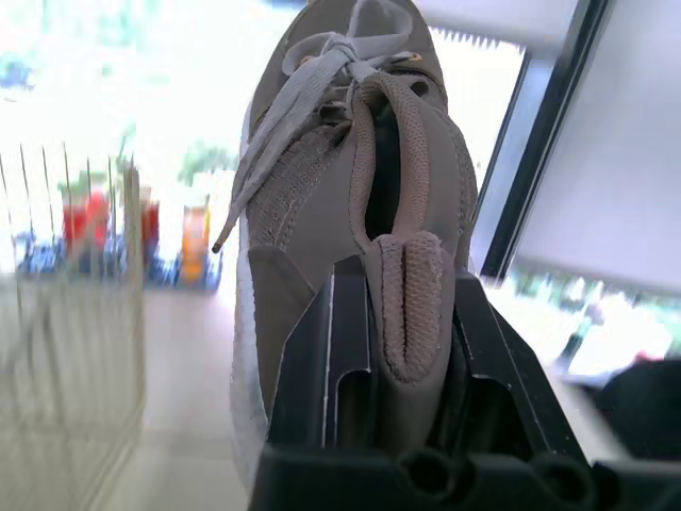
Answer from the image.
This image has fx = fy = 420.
Between point (388, 21) and point (385, 289), the one that lies farther from the camera is point (388, 21).
Point (414, 357) is at a depth of 0.062 meters.
Between point (249, 216) and point (401, 219), the object deeper in the scene is point (249, 216).
Measured from the camera, point (254, 295) is 0.118 meters away.
The scene depth at point (253, 270) is 0.121 meters.
